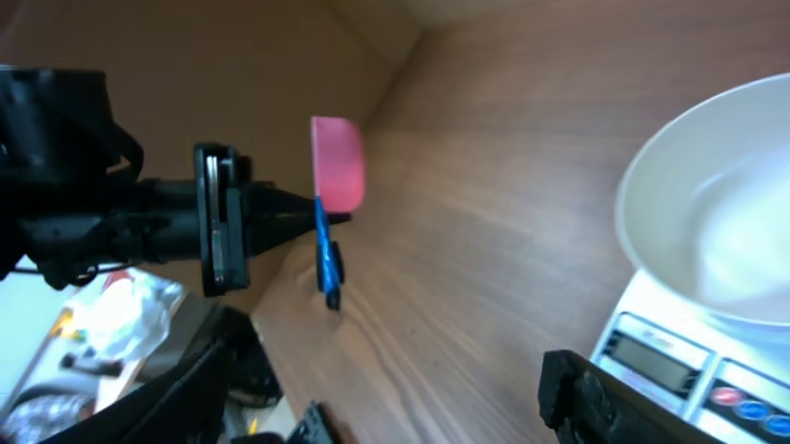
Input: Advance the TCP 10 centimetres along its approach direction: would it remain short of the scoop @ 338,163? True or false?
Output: True
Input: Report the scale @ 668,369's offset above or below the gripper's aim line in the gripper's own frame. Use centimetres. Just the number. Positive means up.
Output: -15.5
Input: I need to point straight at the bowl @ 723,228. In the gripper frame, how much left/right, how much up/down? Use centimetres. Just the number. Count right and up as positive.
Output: +24.8, -5.7
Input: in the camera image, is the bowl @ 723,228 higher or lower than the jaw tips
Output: Higher
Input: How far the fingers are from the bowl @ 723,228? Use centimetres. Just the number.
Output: 32.3
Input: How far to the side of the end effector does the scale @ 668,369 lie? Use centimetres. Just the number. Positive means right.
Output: +20.8
